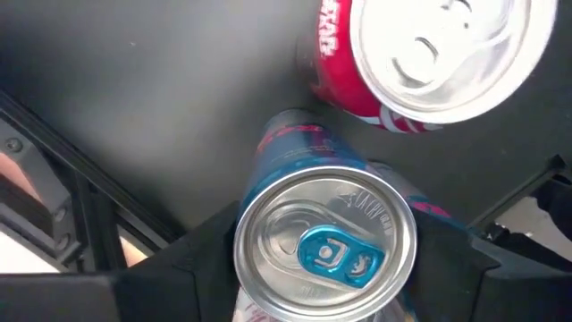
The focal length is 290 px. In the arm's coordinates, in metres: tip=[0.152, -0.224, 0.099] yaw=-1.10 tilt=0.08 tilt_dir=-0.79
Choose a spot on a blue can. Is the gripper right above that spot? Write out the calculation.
Blue can: pixel (326, 250)
Spot straight below the gripper: (315, 215)
Error right in the picture ≈ -0.002 m
Error up in the picture ≈ 0.005 m (as if seen from straight overhead; perspective puts the point's pixel below the landing spot)
Picture right, in the arm's axes = (cos(yaw), sin(yaw)) = (cos(-1.10), sin(-1.10)) = (0.454, -0.891)
Picture up, in the arm's axes = (-sin(yaw), cos(yaw)) = (0.891, 0.454)
Move = error right × picture right + error up × picture up = -0.002 × (0.454, -0.891) + 0.005 × (0.891, 0.454) = (0.004, 0.004) m
New position = tip + move = (0.152, -0.224) + (0.004, 0.004) = (0.156, -0.220) m
Distance to move = √(0.004² + 0.004²) = 0.006 m
Lined up (within 0.02 m)? 0.006 < 0.02, so yes
